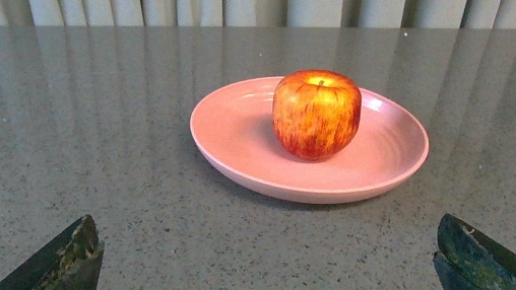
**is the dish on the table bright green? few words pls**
No, it's pink.

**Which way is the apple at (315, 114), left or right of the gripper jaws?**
Right.

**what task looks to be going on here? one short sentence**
It looks like a gripper is either placing an apple on a plate or about to pick it up.

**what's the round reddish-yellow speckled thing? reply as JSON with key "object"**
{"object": "apple"}

